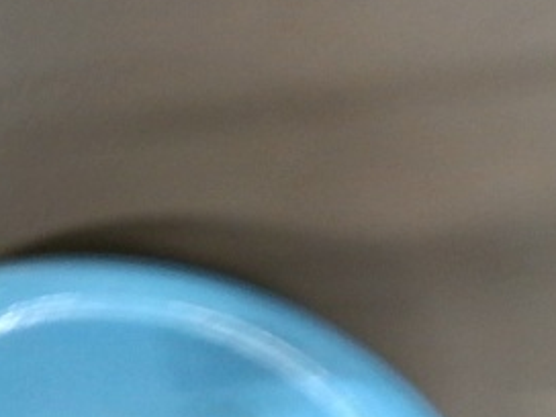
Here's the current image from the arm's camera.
The estimated depth of point (37, 146) from the camera is 0.179 m.
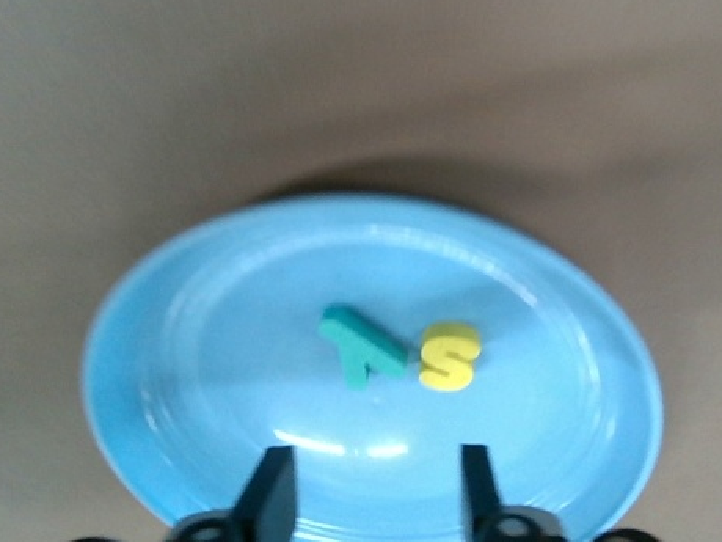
The estimated depth of point (90, 10) from the camera is 0.163 m.
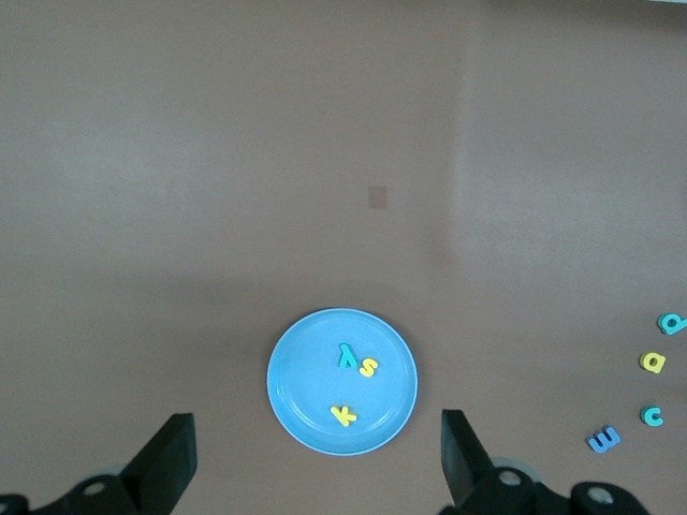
The estimated depth of the blue plate @ (306, 386) from the camera is 0.564 m.
